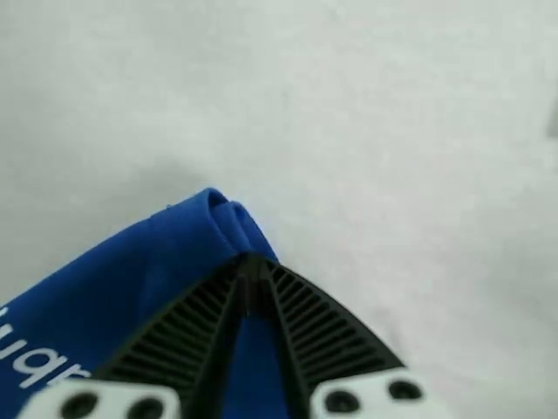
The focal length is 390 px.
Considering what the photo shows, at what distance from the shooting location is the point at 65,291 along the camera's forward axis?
126 millimetres

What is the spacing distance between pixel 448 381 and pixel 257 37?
0.144 metres

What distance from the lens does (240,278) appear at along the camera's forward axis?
0.111m

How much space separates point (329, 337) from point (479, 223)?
0.077m

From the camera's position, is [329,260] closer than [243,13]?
No

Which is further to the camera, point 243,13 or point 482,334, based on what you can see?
point 482,334

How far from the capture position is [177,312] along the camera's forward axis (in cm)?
9.9

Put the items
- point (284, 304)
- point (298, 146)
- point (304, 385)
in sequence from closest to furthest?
point (304, 385) < point (284, 304) < point (298, 146)

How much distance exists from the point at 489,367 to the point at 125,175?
15.2 cm

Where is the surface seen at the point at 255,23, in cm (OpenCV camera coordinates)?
(-0.7, -5.5, 11.6)

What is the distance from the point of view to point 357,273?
0.465 ft

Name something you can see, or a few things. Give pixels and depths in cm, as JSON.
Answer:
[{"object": "folded blue shirt", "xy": [123, 289], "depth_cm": 12.9}]

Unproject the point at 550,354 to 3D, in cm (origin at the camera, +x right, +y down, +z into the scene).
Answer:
(10.4, 5.6, 15.1)

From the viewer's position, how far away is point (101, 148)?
0.423 ft

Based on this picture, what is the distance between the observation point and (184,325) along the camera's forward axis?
0.094 m

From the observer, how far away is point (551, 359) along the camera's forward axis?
151 millimetres

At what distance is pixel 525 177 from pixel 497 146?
1.5 cm

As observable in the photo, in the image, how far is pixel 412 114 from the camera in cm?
12.4
